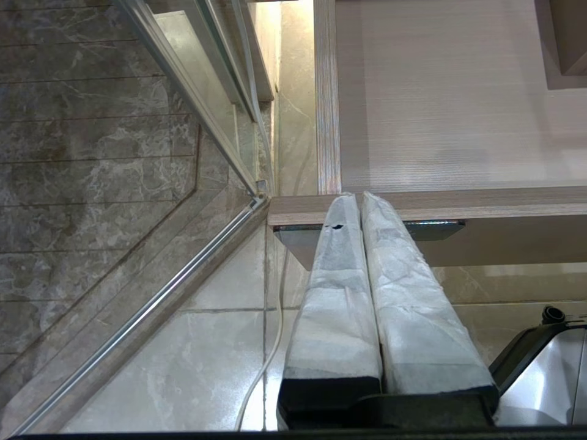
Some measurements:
What's the distance to the spot at <232, 150> from the camera position? Answer in cm.
44.6 centimeters
What's the distance to the spot at <30, 317> from the camera position? Answer in cm.
63.7 centimeters
What's the distance to the spot at <24, 311> from the camera position? Answer in cm.
64.0 centimeters
What's the distance to the spot at <62, 131> from the camera position? Answer in cm.
71.6 centimeters
What's the distance to the spot at <569, 387> from the camera position? Answer in cm.
34.4 centimeters
What's the distance to the spot at <18, 282> from the camera position? Answer in cm.
65.1 centimeters
How far does the spot at <97, 346> lie from the point of view of this shot? Answer in cm.
60.1 centimeters
